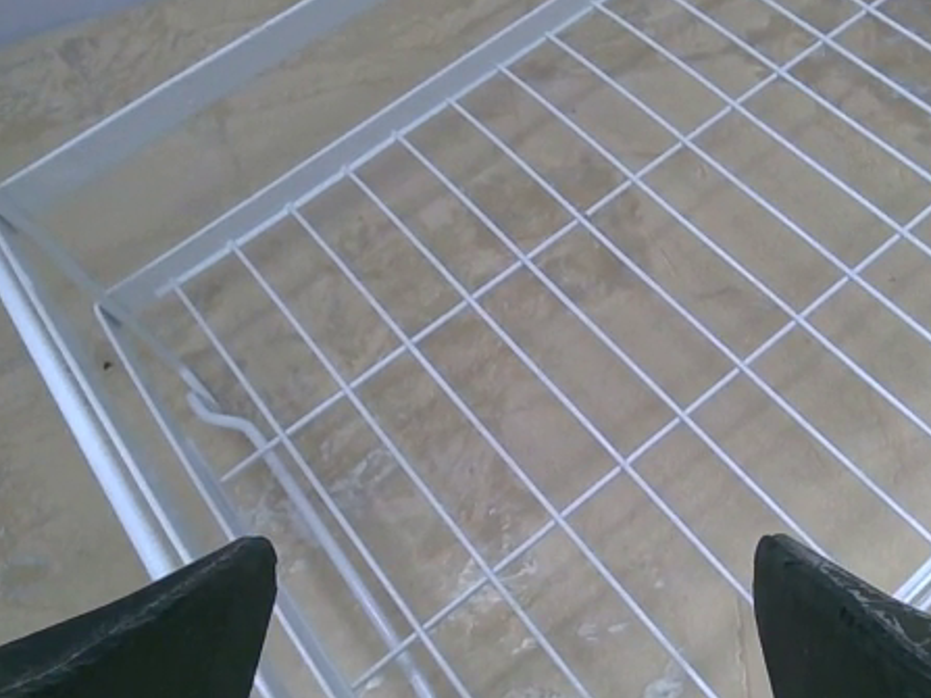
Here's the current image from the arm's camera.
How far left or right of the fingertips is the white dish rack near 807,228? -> Maybe 4.6 in right.
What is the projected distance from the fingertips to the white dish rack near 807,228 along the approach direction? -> Approximately 8.2 in.
